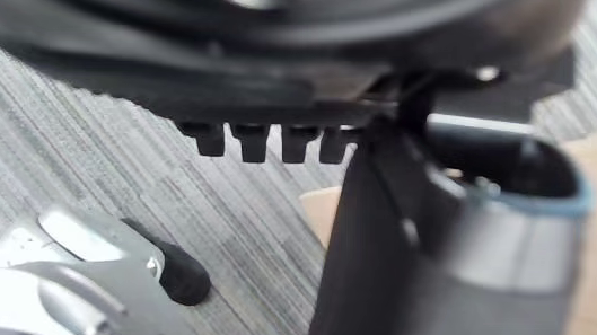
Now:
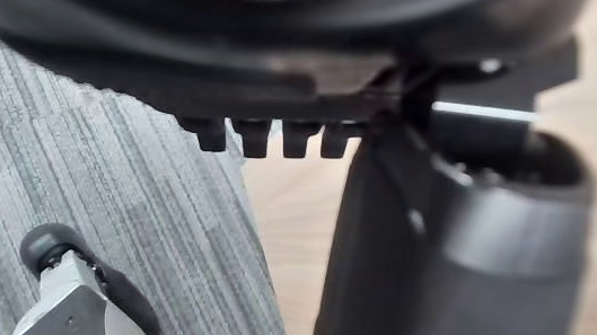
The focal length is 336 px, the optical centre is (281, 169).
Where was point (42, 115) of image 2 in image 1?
[144, 190]
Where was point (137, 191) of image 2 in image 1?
[226, 228]
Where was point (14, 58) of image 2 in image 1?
[109, 151]
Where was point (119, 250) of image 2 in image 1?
[226, 274]
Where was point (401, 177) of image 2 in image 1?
on the gripper
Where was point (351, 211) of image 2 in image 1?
on the gripper
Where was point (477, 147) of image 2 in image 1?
on the gripper
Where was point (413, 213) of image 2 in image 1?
on the gripper
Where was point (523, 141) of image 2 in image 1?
on the gripper
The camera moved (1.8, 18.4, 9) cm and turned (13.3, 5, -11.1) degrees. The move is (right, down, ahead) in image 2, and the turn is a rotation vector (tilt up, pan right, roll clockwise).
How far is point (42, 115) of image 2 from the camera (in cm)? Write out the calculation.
In image 1: (144, 190)
Lens distortion: small
Corrected for the turn = (144, 190) rotated by (-13.3, -5, 11.1) degrees = (94, 241)
Disparity in y = 241 - 115 = 126 px
Pixels from centre = 241 - 169 = 72 px
Depth = (focal length * move down - pixels from centre * move ahead) / disparity = (336 * 18.4 - 72 * 9) / 126 = (6182.4 - 648) / 126 = 5534.4 / 126 = 43.9 cm
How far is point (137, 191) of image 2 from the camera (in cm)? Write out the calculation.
In image 1: (226, 228)
Lens distortion: small
Corrected for the turn = (226, 228) rotated by (-13.3, -5, 11.1) degrees = (171, 299)
Disparity in y = 299 - 191 = 108 px
Pixels from centre = 299 - 169 = 130 px
Depth = (focal length * move down - pixels from centre * move ahead) / disparity = (336 * 18.4 - 130 * 9) / 108 = (6182.4 - 1170) / 108 = 5012.4 / 108 = 46.4 cm
